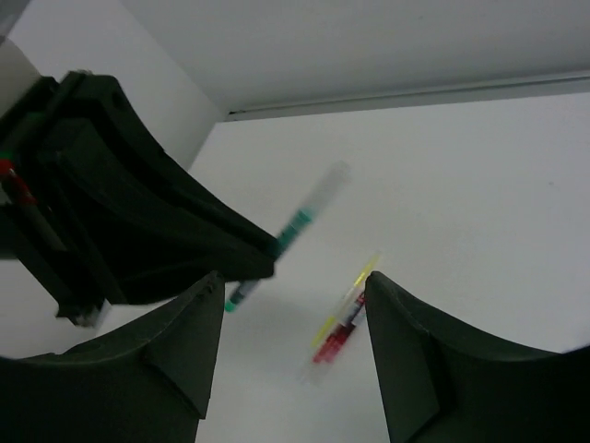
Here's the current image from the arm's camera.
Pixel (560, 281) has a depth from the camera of 340 mm.
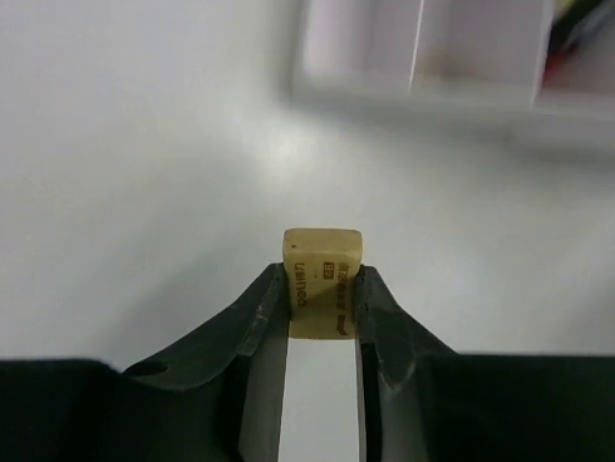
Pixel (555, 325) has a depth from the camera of 340 mm.
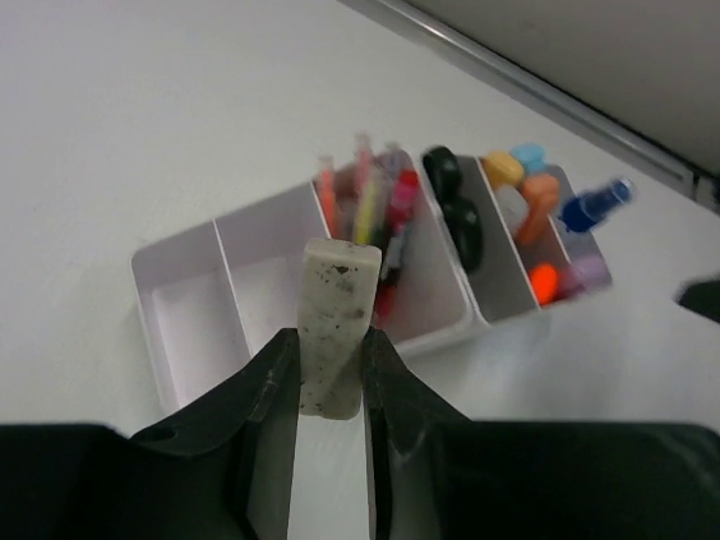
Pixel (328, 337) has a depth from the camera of 135 mm.
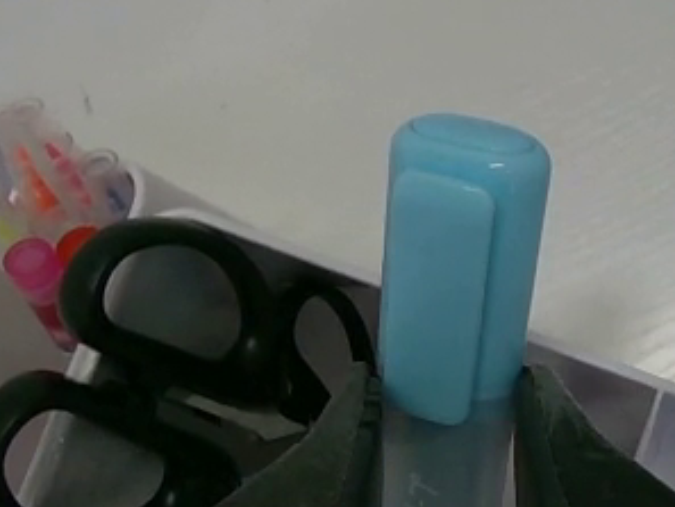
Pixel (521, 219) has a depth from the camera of 124 mm.
